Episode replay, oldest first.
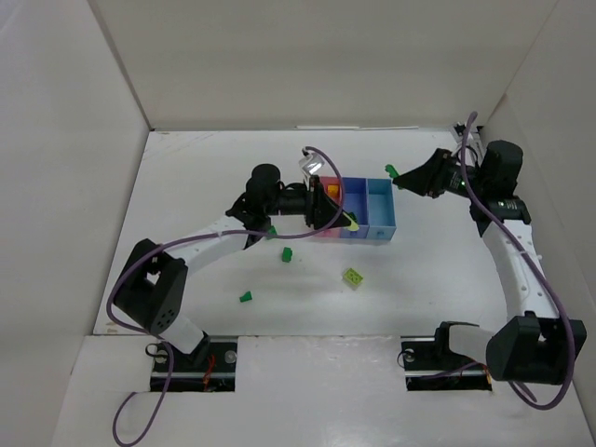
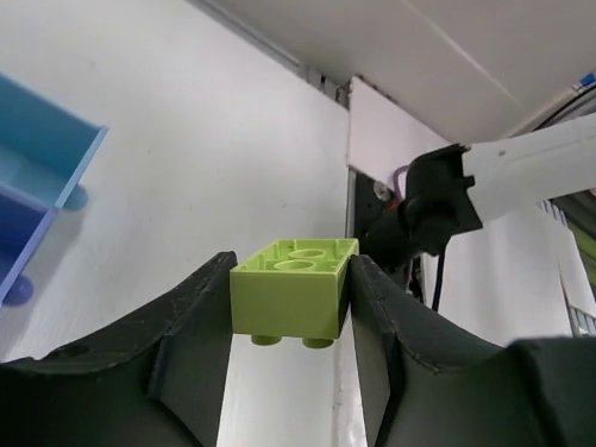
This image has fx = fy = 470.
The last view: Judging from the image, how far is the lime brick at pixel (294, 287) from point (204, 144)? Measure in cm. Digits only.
36.7

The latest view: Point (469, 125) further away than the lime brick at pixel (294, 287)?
Yes.

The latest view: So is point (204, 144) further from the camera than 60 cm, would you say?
No.

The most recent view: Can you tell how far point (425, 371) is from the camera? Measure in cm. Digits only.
5.5

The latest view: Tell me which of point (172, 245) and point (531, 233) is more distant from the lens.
point (531, 233)

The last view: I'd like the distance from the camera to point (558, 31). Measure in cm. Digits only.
63.4

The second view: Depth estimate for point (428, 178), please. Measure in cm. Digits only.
45.1

